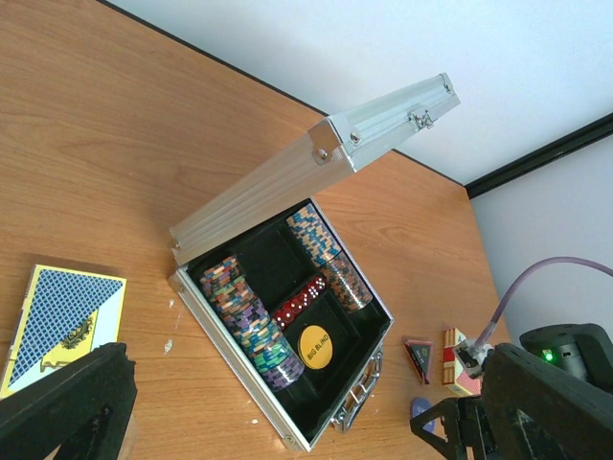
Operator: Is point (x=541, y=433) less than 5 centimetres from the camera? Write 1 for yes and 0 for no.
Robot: 0
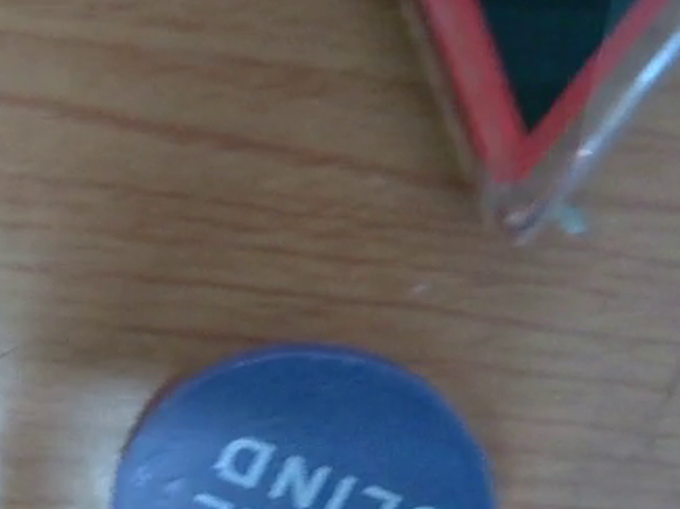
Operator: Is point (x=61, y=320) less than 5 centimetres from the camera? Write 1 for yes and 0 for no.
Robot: 0
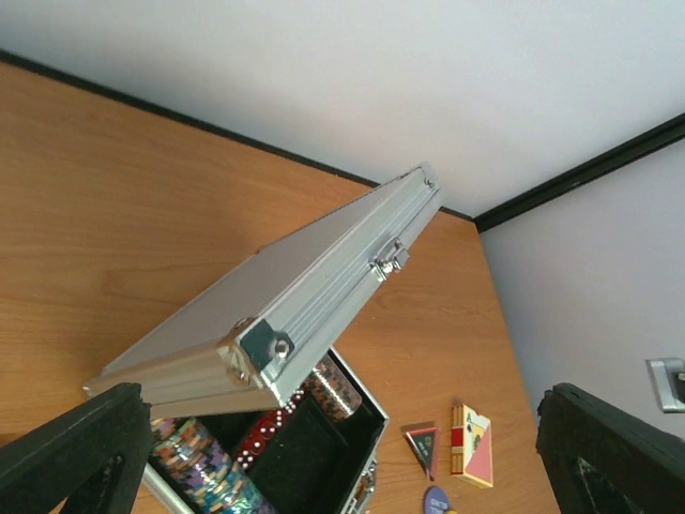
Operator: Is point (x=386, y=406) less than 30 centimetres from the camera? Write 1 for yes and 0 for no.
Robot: 0
